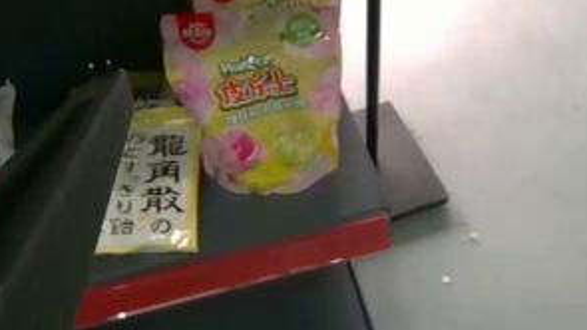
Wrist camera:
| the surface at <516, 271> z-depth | 1.24 metres |
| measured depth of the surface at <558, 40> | 1.64 metres |
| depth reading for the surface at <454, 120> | 1.48 metres |
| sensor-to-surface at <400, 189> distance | 1.33 metres |
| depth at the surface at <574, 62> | 1.59 metres |
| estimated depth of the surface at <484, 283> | 1.22 metres |
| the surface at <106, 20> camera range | 0.80 metres |
